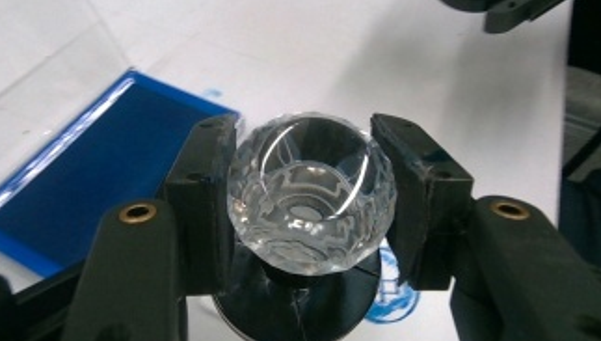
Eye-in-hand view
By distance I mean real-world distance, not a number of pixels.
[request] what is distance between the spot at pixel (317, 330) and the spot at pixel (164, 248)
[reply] ~2.1in
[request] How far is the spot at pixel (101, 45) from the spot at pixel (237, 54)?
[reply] ~4.0in
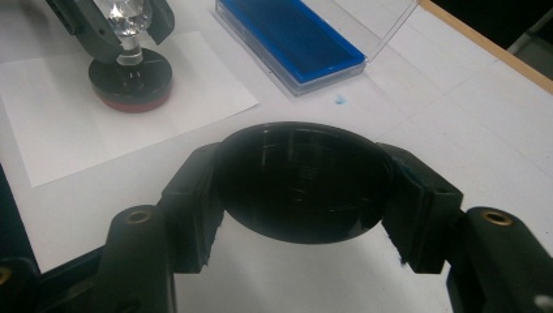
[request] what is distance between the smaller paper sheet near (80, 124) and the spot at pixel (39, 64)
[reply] ~2.6in
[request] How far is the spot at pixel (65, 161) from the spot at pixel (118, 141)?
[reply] ~1.2in
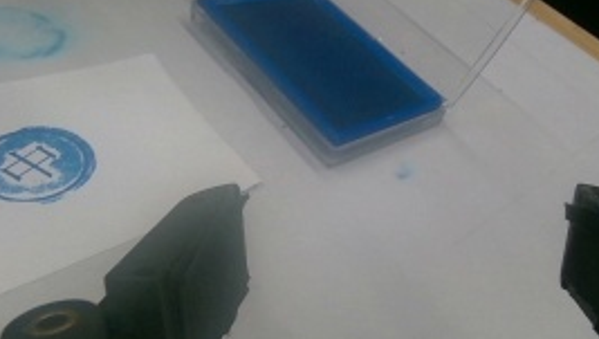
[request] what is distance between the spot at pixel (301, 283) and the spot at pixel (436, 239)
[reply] ~2.8in
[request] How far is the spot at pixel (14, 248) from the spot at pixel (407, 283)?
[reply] ~5.8in
